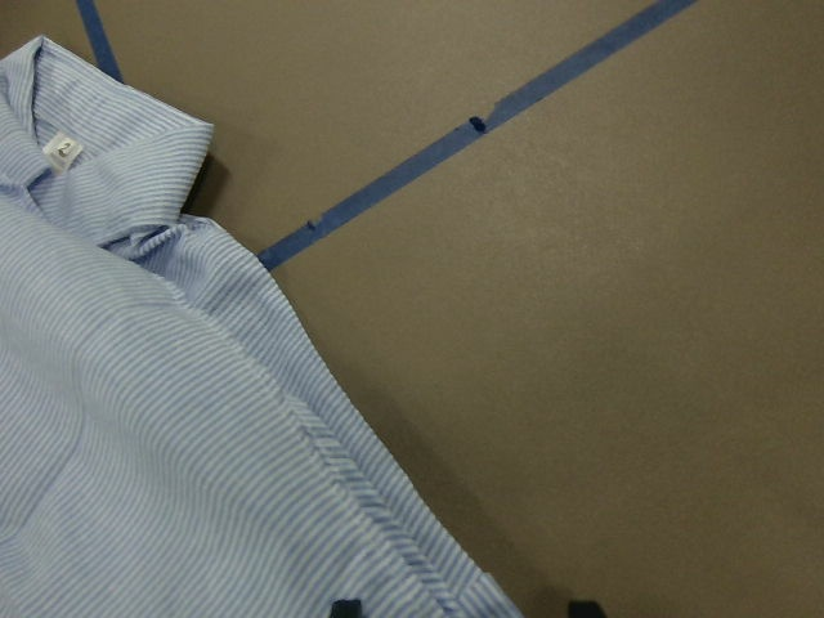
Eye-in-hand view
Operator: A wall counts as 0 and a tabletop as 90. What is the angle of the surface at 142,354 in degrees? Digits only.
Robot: 73
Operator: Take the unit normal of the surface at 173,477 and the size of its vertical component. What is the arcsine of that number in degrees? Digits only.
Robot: 60
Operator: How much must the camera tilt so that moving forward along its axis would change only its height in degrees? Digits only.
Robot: 28
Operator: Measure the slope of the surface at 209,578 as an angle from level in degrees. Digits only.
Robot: 6
